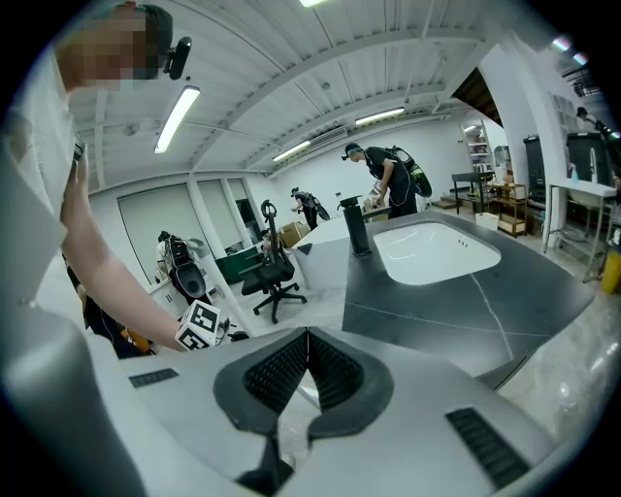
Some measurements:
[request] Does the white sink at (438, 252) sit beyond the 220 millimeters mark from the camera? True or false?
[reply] True.
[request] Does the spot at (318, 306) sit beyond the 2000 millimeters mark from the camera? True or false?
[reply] False.
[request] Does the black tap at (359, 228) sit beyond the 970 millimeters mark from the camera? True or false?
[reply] False.
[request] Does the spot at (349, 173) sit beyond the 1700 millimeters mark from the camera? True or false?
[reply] True.
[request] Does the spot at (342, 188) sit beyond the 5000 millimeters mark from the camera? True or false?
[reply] False.
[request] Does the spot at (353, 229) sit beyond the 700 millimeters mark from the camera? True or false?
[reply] False.
